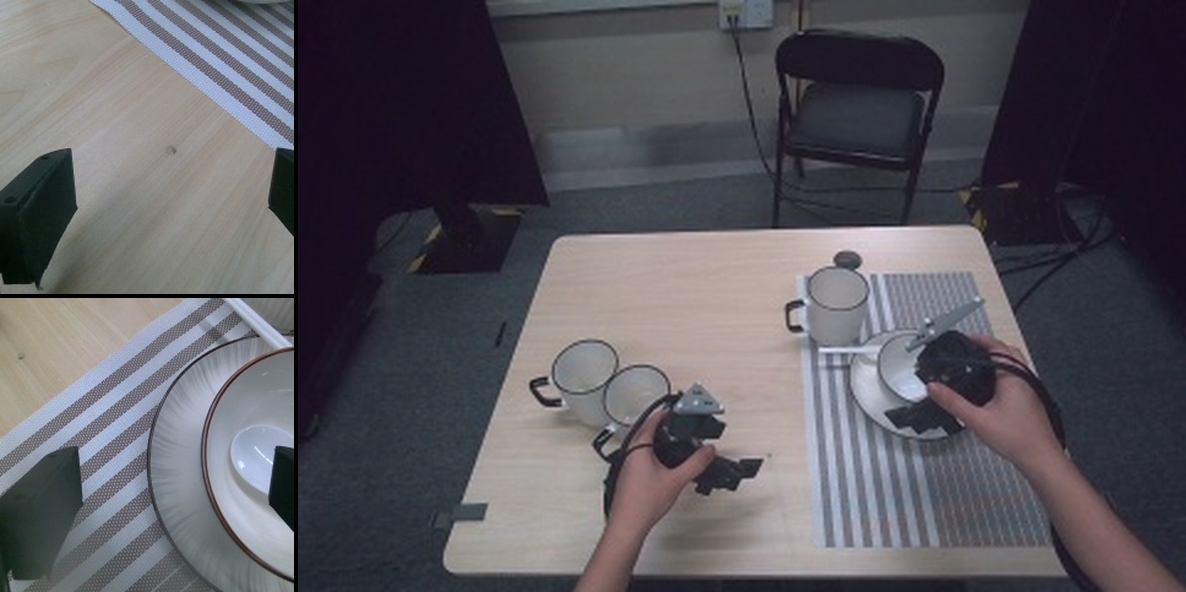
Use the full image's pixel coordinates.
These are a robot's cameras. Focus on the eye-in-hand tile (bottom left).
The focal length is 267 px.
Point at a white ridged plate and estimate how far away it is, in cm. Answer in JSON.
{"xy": [178, 476], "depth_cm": 18.8}
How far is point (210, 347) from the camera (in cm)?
22.2
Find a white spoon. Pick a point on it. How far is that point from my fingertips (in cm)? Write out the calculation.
Where the fingertips would meet: at (173, 460), depth ≈ 11.2 cm
White spoon: at (254, 455), depth ≈ 17.1 cm
Ahead = object depth - fingertip depth = 17.1 - 11.2 = 5.9 cm
Right of the fingertips ≈ 5.6 cm
Down from the fingertips ≈ 0.0 cm
Straight-line distance = √(ahead² + right² + down²) = √(5.9² + 5.6² + 0.0²) = 8.1 cm
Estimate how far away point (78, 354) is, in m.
0.227
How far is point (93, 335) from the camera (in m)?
0.231
